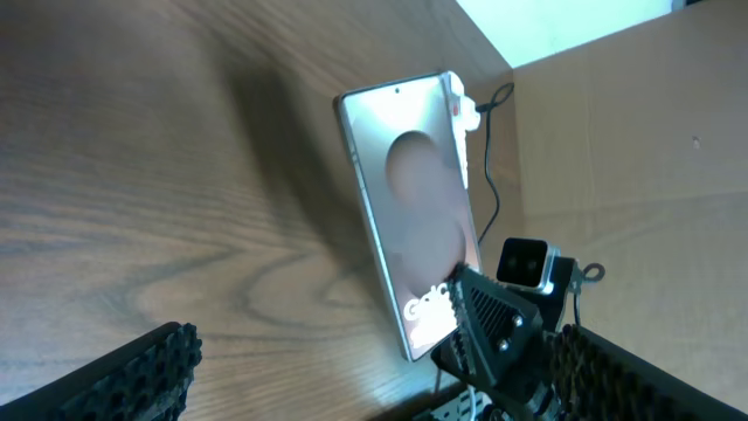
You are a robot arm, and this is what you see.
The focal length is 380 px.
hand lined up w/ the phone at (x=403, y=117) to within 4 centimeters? yes
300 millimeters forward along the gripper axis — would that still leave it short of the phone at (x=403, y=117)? no
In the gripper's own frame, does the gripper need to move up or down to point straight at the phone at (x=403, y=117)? up
